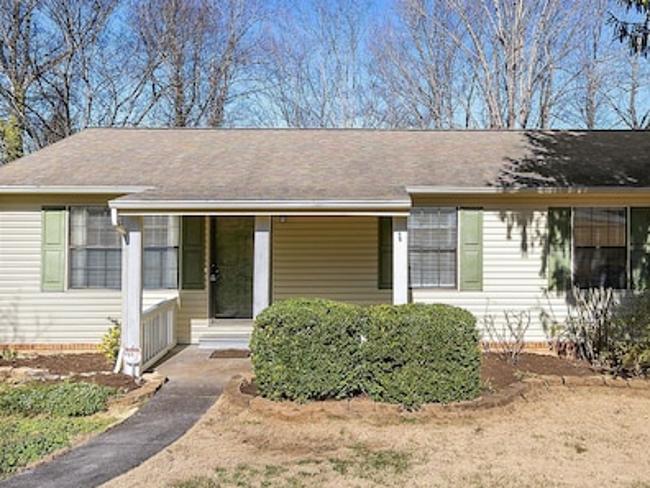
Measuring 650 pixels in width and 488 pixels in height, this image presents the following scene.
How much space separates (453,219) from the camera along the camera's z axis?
890cm

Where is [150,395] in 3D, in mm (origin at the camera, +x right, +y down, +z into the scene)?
(-2062, 1815, 6740)

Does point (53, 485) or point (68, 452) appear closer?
point (53, 485)

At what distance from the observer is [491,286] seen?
881 cm

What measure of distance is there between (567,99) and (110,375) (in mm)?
19743

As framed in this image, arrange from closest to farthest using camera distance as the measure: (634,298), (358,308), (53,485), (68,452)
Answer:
1. (53,485)
2. (68,452)
3. (358,308)
4. (634,298)

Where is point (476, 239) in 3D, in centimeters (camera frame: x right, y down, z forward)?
(247, -8, 880)

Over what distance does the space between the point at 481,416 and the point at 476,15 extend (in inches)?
734

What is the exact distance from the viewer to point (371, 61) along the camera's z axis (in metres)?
24.1

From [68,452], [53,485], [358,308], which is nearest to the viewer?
[53,485]

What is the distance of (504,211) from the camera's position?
884 centimetres

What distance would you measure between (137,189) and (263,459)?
217 inches

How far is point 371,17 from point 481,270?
18434mm

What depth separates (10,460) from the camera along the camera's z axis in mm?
4646

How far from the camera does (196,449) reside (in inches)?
196

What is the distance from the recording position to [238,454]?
190 inches

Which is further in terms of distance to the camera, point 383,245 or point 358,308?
point 383,245

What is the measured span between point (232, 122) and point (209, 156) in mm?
12413

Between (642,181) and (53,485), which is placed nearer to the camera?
(53,485)

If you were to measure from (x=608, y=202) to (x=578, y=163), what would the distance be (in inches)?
42.6

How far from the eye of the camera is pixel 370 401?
589cm

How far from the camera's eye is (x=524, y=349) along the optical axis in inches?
340

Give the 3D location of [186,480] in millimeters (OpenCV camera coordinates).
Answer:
(-1052, 1817, 4253)
